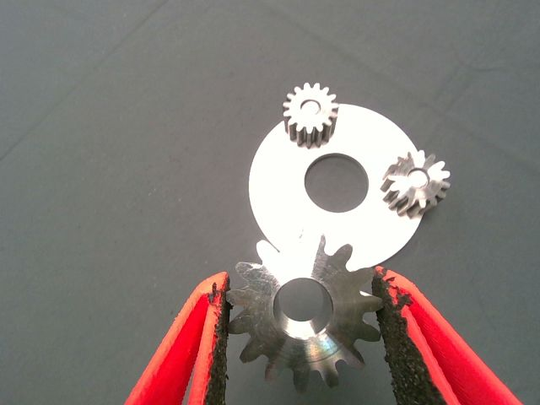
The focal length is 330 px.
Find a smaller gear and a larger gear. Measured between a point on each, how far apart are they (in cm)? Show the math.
Smaller gear: pixel (310, 109), depth ~ 24.9 cm
Larger gear: pixel (305, 346), depth ~ 8.2 cm
Offset in the image plane ~ 10.8 cm
Depth offset = 24.9 - 8.2 = 16.7 cm
Straight-line distance = sqrt(offset in the image plane**2 + depth offset**2) = sqrt(10.8**2 + 16.7**2) = 19.9 cm
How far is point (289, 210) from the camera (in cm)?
25.4
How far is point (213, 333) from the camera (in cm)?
7.3
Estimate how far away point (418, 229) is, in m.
0.249
